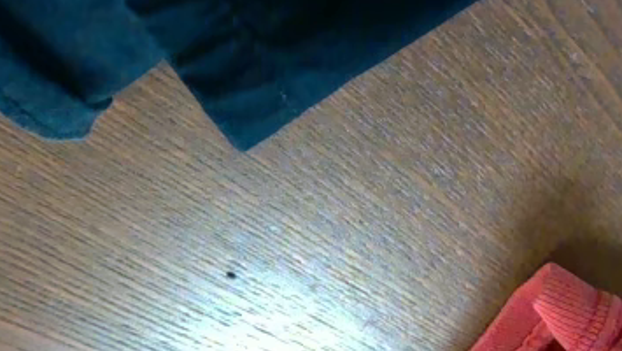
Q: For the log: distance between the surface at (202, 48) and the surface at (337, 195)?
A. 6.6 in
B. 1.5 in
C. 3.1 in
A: C
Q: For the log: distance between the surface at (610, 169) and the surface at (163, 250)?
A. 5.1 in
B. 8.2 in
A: A
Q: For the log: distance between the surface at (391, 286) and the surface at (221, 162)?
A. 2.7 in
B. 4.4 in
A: A
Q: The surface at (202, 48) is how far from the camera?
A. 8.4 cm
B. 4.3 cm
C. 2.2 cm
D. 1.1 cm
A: A
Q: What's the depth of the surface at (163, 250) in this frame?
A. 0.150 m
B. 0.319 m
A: A
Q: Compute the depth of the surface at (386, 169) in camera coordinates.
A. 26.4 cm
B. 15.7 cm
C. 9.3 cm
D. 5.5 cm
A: B
